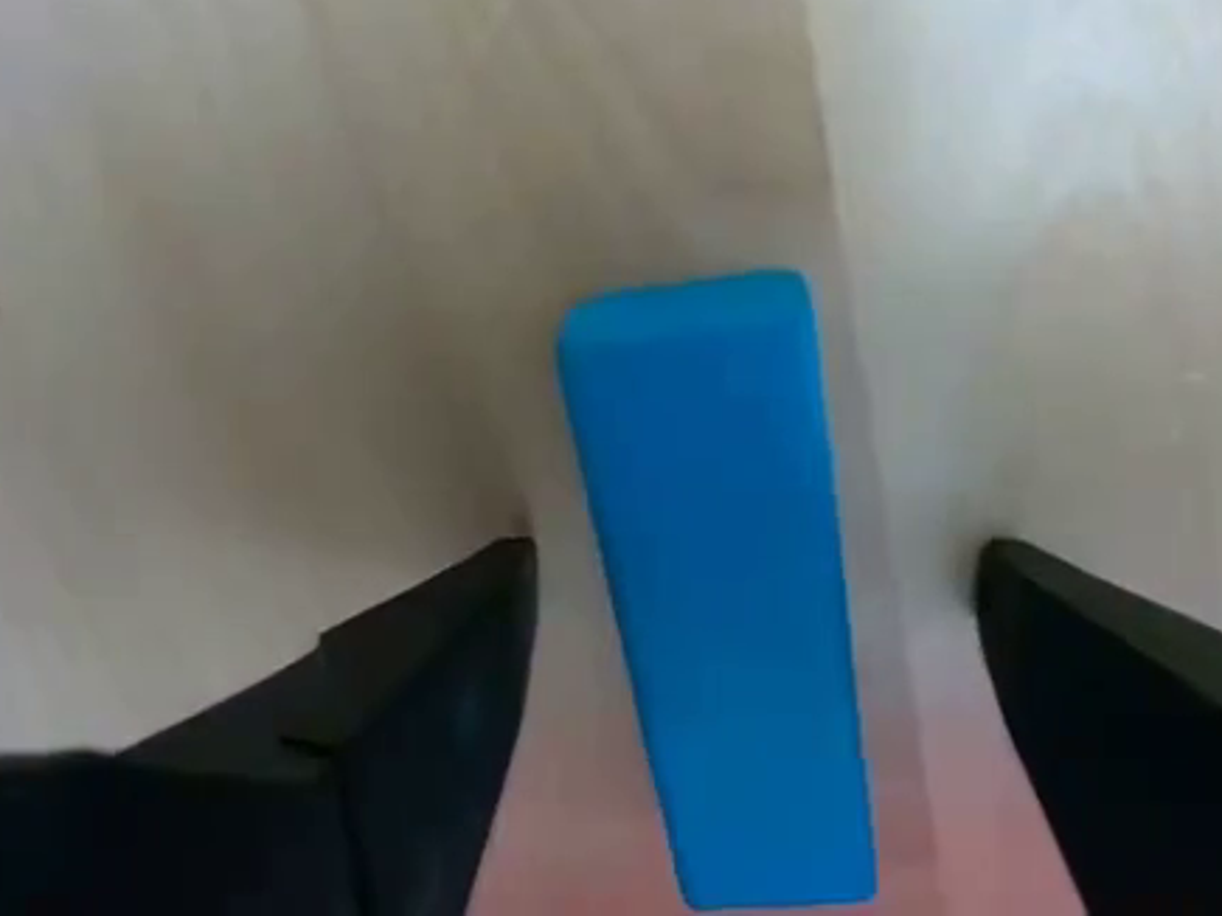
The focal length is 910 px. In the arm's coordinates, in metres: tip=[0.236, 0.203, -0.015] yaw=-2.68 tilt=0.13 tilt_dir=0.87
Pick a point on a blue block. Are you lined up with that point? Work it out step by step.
Blue block: pixel (720, 580)
Where the gripper would land: (768, 571)
Error right in the picture ≈ -0.004 m
Error up in the picture ≈ 0.014 m
Picture right, in the arm's axes = (cos(yaw), sin(yaw)) = (cos(-2.68), sin(-2.68)) = (-0.895, -0.445)
Picture up, in the arm's axes = (-sin(yaw), cos(yaw)) = (0.445, -0.895)
Move = error right × picture right + error up × picture up = -0.004 × (-0.895, -0.445) + 0.014 × (0.445, -0.895) = (0.010, -0.011) m
Goal = tip + move = (0.236, 0.203) + (0.010, -0.011) = (0.246, 0.192) m
Distance to move = √(0.010² + (-0.011)²) = 0.015 m
Lined up (within 0.02 m)? 0.015 < 0.02, so yes
